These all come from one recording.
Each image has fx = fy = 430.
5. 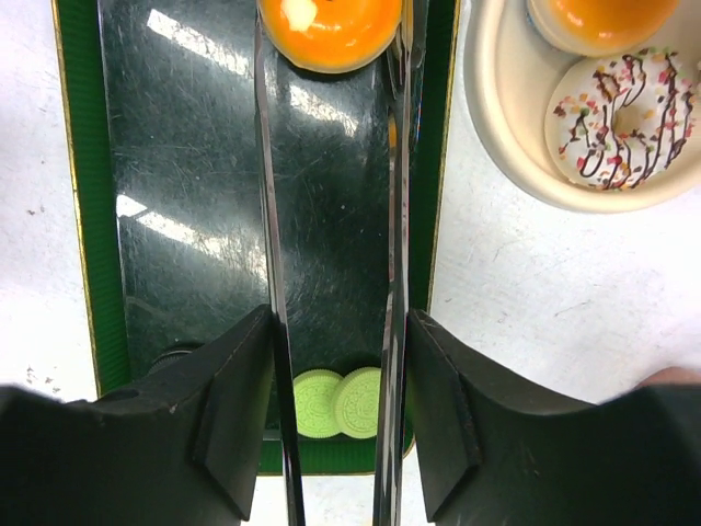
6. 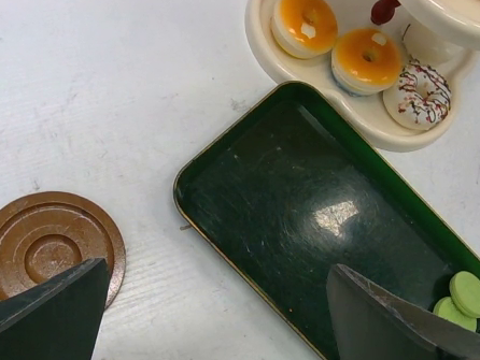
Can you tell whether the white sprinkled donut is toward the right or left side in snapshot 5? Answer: right
